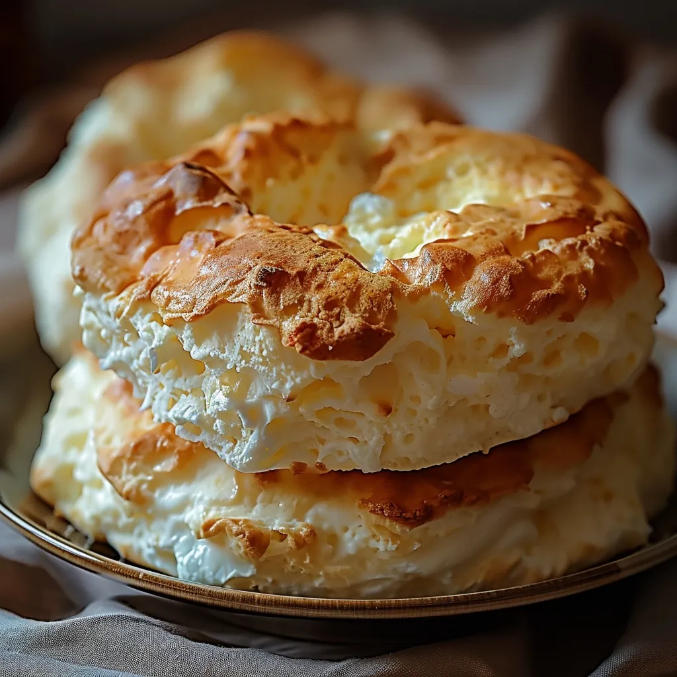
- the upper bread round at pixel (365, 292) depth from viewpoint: 9 in
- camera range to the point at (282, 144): 12 in
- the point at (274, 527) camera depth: 10 in
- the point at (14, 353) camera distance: 14 in
